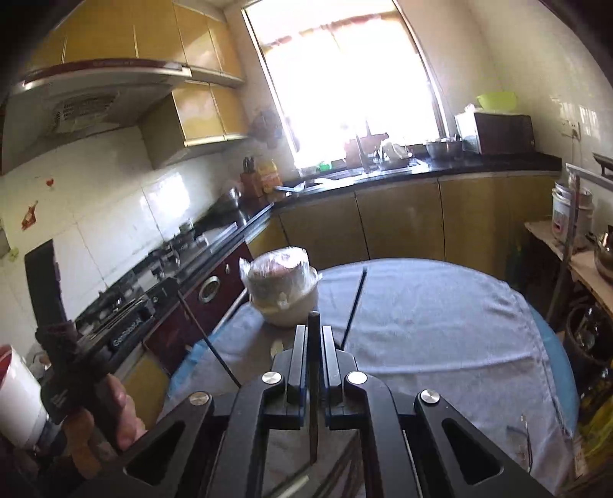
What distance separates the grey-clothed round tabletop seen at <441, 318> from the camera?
44.2 centimeters
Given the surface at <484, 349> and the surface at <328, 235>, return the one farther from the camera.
the surface at <328, 235>
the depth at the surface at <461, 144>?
108.4 centimeters
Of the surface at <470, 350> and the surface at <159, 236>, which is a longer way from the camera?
the surface at <159, 236>
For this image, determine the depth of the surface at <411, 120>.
132.8 centimeters
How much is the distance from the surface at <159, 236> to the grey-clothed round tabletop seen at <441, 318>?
133.6 centimeters
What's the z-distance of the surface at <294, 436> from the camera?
32.0 centimeters
